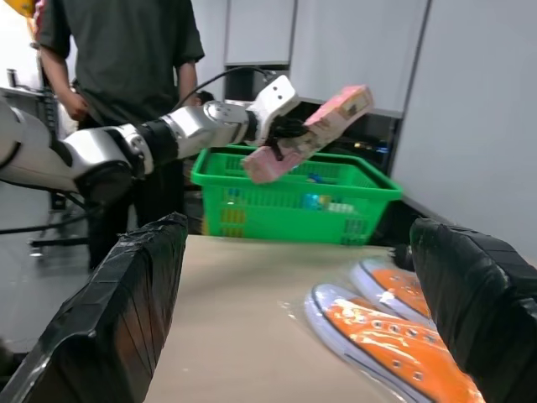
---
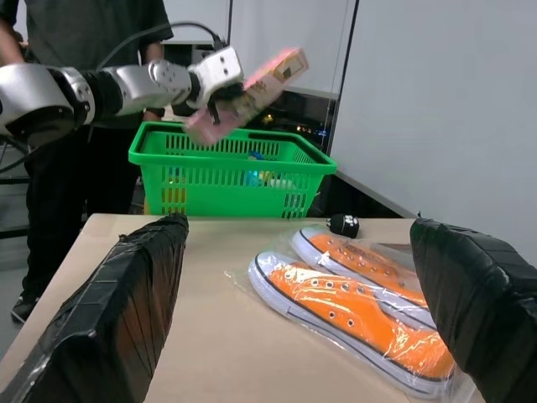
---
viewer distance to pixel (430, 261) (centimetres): 8.9
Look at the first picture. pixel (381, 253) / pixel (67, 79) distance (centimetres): 106.0
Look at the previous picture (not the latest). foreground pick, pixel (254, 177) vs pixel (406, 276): pixel (406, 276)
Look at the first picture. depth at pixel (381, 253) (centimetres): 64.8
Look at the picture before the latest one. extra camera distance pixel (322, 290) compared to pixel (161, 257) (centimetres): 36.5
